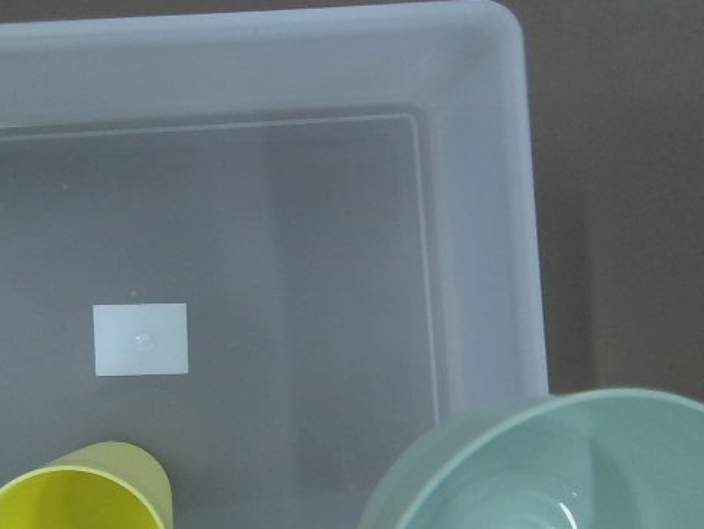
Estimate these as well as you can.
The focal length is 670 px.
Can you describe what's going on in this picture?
A translucent plastic bin with rounded corners sits on a dull brownish-grey surface, seen from above. A small pale rectangle shows on its flat base, with a yellow cup at the lower left and a pale green bowl at the lower right. Nobody is in view.
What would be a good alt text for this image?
Overhead view of a translucent plastic bin with a yellow cup and a mint-green bowl near the bottom of the frame.
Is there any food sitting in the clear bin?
No, there is no food visible in the bin.
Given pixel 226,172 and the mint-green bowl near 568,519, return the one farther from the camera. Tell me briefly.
Pixel 226,172 is the more distant one.
